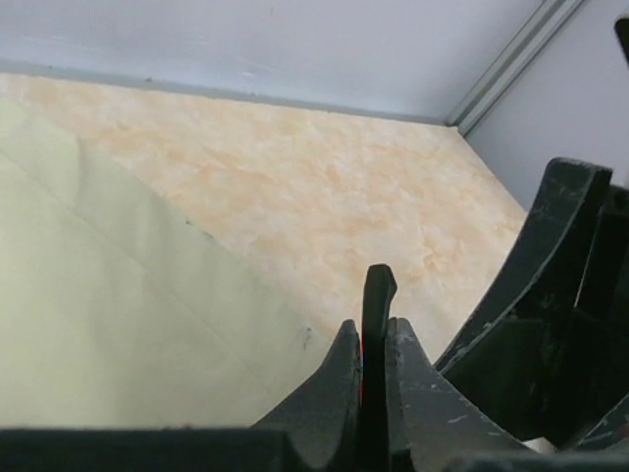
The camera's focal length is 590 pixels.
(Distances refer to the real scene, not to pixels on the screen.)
The Euclidean distance from pixel column 596, row 304 to pixel column 535, row 366 measures 3 centimeters.
The distance from the camera to pixel column 113, row 188 comes out to 31 centimeters.
Of pixel column 535, row 366 and pixel column 292, row 225, the shallower in depth is pixel column 535, row 366.
The segment joining pixel column 0, row 358 and pixel column 113, row 188 has a length of 11 centimeters.
In this image, the depth of pixel column 0, row 358 is roughly 23 centimeters.
The distance from the camera to pixel column 596, row 304 is 19 centimeters.
Measured from the camera, the farther of pixel column 238, row 51 and pixel column 442, row 2 is pixel column 442, row 2.
